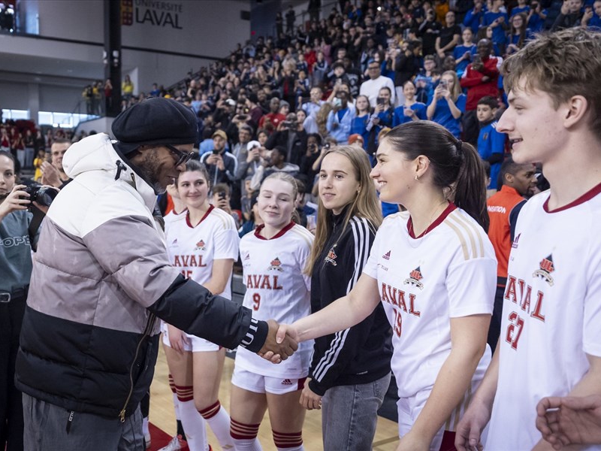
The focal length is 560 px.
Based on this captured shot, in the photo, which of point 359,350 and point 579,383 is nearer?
point 579,383

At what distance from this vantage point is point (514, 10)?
953 centimetres

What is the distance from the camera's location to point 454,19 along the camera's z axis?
34.3ft

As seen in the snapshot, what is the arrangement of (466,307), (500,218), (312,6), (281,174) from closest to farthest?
(466,307), (281,174), (500,218), (312,6)

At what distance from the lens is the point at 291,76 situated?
12.9 metres

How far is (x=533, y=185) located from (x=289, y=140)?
15.1 feet

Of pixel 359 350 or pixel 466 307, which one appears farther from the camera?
pixel 359 350

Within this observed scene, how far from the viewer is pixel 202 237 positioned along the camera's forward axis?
11.9 feet

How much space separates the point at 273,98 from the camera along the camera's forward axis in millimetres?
11608

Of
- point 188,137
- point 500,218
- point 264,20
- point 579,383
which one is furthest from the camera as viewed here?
point 264,20

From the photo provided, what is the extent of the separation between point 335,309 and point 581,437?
105 cm

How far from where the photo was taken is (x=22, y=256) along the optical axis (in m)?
3.08

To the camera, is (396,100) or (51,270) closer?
(51,270)

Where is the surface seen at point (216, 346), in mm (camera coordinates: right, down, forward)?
(-505, 731, 3399)

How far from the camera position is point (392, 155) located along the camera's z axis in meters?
1.93

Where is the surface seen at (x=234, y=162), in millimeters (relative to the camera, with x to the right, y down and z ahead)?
(-1048, -989, 8896)

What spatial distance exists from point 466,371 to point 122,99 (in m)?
21.1

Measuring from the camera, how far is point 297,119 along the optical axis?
9922mm

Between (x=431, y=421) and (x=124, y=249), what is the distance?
102 cm

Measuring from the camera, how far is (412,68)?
9654 millimetres

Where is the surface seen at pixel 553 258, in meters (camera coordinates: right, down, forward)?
(0.58, 0.08, 1.31)

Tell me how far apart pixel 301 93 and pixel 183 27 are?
1460 centimetres

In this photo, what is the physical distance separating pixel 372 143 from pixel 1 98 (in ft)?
71.1
